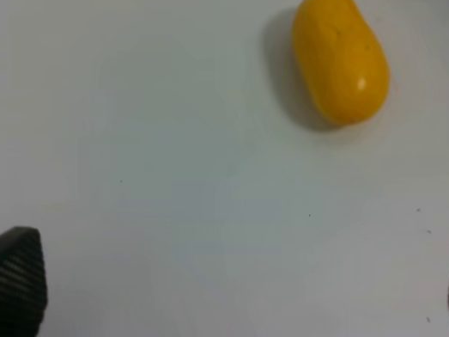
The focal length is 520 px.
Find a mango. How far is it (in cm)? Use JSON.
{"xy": [340, 55], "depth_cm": 35.9}
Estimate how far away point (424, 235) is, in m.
0.357
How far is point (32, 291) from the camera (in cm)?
11.7
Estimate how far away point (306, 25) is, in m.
0.378
